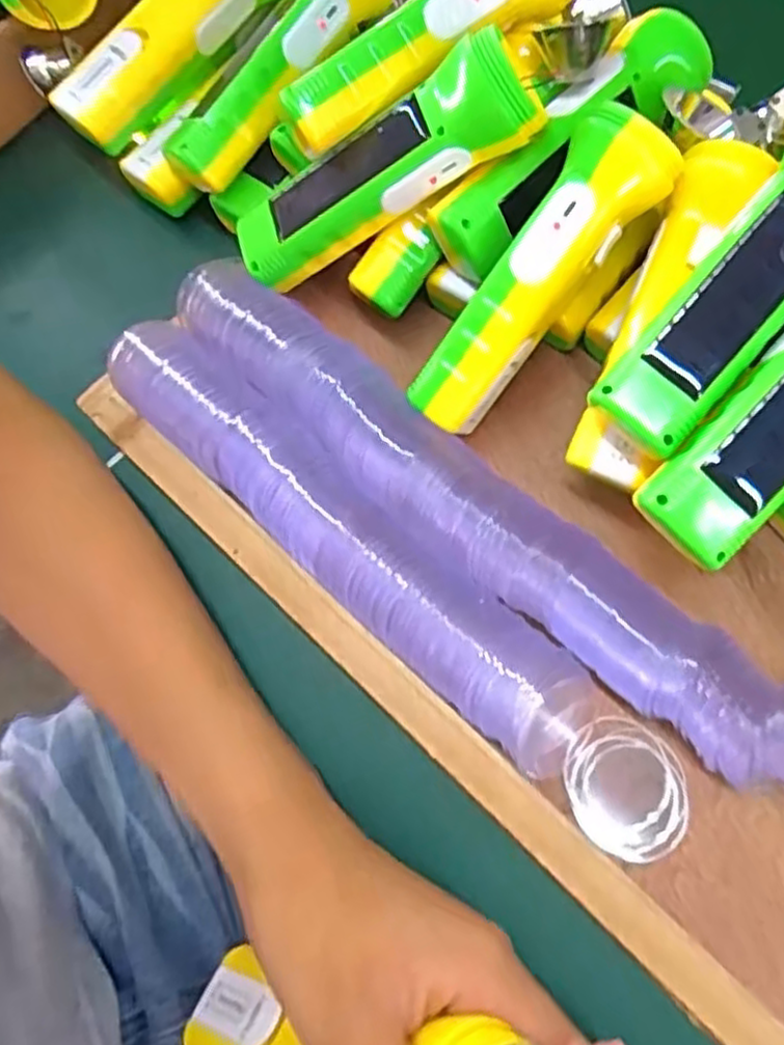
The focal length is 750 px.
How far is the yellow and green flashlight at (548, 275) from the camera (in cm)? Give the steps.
Opposite edges: (648, 120), (441, 429)
Real span ≈ 17.4 cm
Span in the image = √((648 - 441)² + (429 - 120)²) = 372 px
Depth = focal length · real span / span in the image = 750 · 17.4 / 372 = 35.1 cm
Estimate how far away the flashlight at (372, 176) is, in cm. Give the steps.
Opposite edges: (260, 282), (536, 61)
Real span ≈ 17.1 cm
Span in the image = √((536 - 260)² + (282 - 61)²) = 354 px
Depth = focal length · real span / span in the image = 750 · 17.1 / 354 = 36.2 cm
